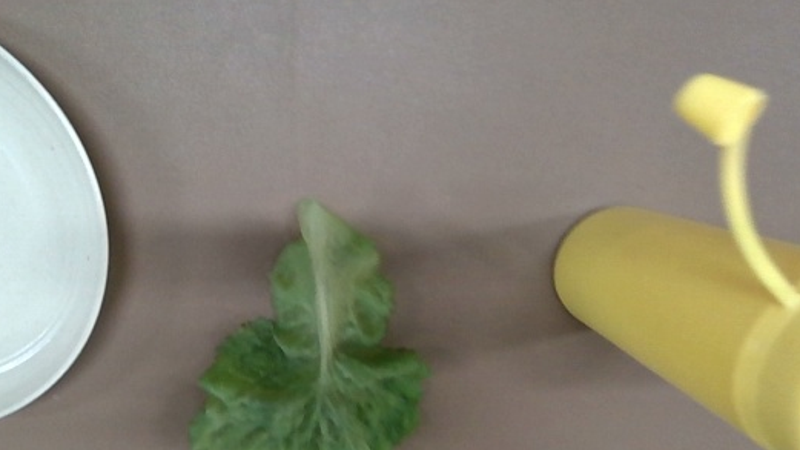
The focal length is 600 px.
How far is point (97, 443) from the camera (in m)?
0.326
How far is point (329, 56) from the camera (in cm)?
27.5
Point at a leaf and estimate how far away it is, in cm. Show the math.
Position in the image: (315, 397)
Edge pixels: (239, 325), (415, 427)
Apparent size = √((415 − 239)² + (427 − 325)²) = 203 px
True size ≈ 11.0 cm
Distance = focal length × true size ÷ apparent size = 600 × 11.0 ÷ 203 = 32.5 cm
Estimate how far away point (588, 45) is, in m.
0.277
